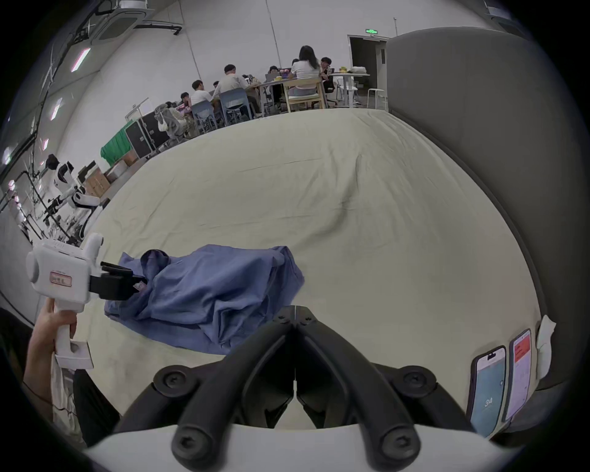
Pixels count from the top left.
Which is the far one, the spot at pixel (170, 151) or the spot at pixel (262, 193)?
the spot at pixel (170, 151)
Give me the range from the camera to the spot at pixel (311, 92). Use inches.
approximately 77 in
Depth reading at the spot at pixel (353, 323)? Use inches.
approximately 8 in
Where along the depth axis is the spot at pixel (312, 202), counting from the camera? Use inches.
approximately 13 in
